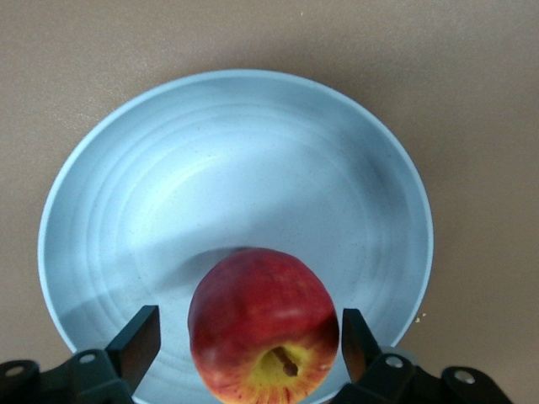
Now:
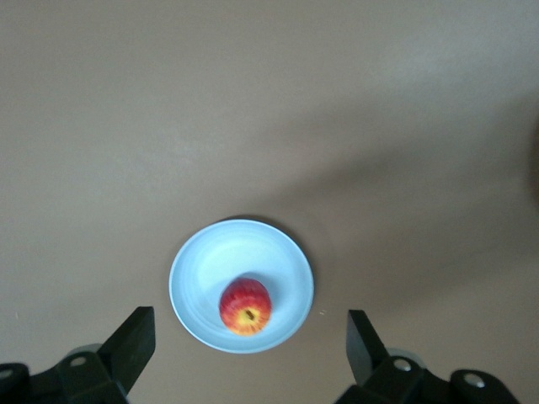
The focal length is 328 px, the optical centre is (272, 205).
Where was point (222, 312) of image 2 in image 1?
[204, 357]
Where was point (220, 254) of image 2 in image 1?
[190, 186]
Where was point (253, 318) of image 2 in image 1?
[292, 370]
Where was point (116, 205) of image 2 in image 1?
out of view
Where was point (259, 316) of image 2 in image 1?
[311, 363]
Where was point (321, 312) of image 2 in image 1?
[417, 321]
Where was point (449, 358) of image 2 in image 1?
out of view
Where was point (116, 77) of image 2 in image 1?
out of view
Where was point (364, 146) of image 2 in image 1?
out of view
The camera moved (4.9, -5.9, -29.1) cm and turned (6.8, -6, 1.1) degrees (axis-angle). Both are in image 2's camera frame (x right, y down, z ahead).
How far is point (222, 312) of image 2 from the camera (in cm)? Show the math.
Match in image 1: (204, 357)
Lens distortion: small
With the camera's turn undone = (204, 357) rotated by (-6.8, 6, -1.1) degrees = (239, 405)
Disparity in y = 405 - 312 = 93 px
Pixels from centre = 405 - 205 = 200 px
Depth = (focal length * move down - pixels from centre * move ahead) / disparity = (328 * (-5.9) - 200 * (-29.1)) / 93 = (-1935.2 - (-5820)) / 93 = 3884.8 / 93 = 41.8 cm
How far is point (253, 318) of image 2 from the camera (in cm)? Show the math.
Match in image 1: (292, 370)
Lens distortion: small
With the camera's turn undone = (292, 370) rotated by (-6.8, 6, -1.1) degrees = (333, 424)
Disparity in y = 424 - 318 = 106 px
Pixels from centre = 424 - 205 = 219 px
Depth = (focal length * move down - pixels from centre * move ahead) / disparity = (328 * (-5.9) - 219 * (-29.1)) / 106 = (-1935.2 - (-6372.9)) / 106 = 4437.7 / 106 = 41.9 cm
